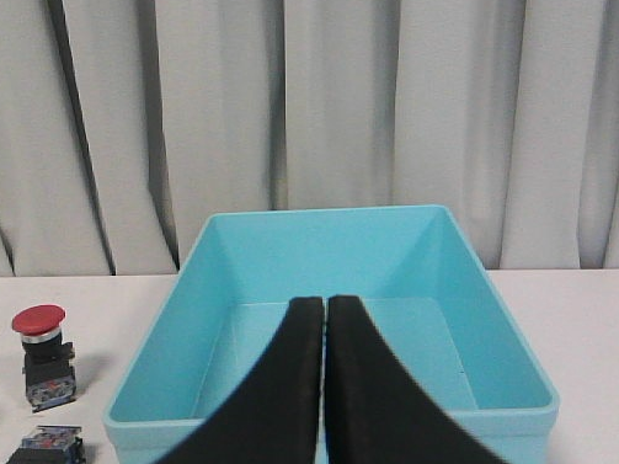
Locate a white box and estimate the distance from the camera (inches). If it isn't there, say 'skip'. skip
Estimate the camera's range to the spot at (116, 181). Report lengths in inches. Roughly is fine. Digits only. 26
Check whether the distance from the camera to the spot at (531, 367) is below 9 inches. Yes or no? no
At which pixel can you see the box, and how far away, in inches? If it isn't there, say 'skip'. (340, 270), 24 inches
